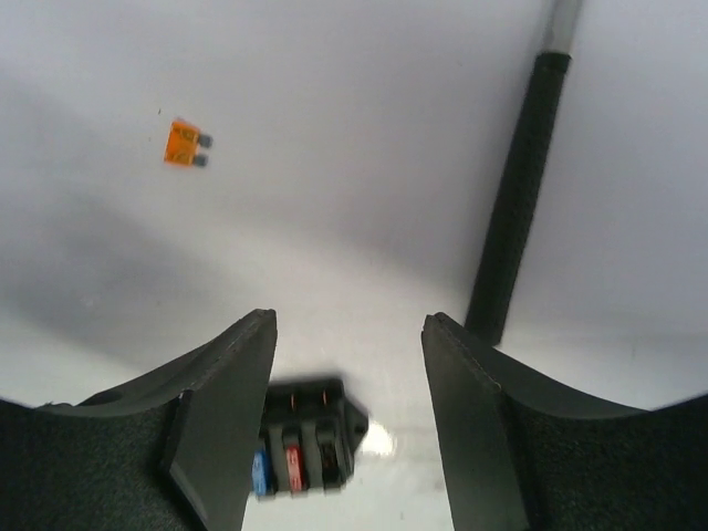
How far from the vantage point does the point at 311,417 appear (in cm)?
19.7

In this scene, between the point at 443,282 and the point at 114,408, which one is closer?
the point at 114,408

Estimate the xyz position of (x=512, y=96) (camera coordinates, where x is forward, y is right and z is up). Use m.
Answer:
(0.198, 0.071, 0.079)

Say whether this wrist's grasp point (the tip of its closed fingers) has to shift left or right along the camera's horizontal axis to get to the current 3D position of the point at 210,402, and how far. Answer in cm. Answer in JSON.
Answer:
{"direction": "left", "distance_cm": 2.3}

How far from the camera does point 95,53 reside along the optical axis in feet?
0.643

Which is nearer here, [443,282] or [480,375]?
[480,375]

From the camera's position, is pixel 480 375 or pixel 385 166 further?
pixel 385 166

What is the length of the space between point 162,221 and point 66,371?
3.67 inches

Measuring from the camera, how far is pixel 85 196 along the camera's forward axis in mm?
206

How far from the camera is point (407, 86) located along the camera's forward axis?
0.198 meters

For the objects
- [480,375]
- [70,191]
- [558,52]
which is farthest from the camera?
[70,191]

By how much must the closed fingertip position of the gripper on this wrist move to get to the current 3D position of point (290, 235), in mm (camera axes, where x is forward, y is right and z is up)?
(59, -26, 34)

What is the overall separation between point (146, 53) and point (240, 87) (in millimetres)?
45

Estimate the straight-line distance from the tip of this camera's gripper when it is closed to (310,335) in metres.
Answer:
0.071

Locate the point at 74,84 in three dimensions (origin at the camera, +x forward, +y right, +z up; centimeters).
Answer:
(19.8, -13.0, 8.5)

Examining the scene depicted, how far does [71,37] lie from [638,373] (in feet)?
1.040

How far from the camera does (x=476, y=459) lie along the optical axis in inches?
3.55

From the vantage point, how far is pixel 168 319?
0.215m

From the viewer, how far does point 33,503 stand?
44mm

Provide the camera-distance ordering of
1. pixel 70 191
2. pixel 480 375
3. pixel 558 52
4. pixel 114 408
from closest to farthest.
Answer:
pixel 114 408 < pixel 480 375 < pixel 558 52 < pixel 70 191

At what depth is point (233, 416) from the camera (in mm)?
101

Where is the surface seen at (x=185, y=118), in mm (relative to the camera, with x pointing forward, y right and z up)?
(200, -80, 69)

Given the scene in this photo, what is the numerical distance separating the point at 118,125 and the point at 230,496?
0.176 m

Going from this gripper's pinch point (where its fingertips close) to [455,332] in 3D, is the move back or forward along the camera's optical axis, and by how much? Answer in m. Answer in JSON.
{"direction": "back", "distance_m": 0.030}

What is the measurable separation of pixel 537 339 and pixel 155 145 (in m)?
0.207

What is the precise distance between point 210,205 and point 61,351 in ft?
0.355

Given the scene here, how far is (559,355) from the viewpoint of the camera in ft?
0.714
